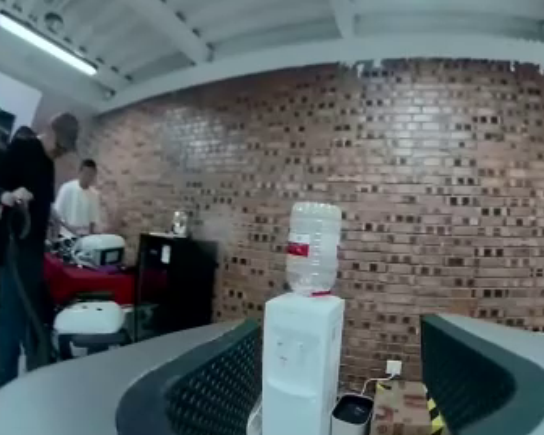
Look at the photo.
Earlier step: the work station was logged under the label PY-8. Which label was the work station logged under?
PY-8
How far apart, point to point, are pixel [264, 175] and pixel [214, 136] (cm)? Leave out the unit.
64.3
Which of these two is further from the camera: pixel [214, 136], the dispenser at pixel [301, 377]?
pixel [214, 136]
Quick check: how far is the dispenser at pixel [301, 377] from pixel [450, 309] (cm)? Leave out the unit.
91.9
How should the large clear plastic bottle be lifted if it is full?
With both hands, keeping it steady
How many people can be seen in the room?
Two
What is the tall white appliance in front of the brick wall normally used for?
Dispensing drinking water
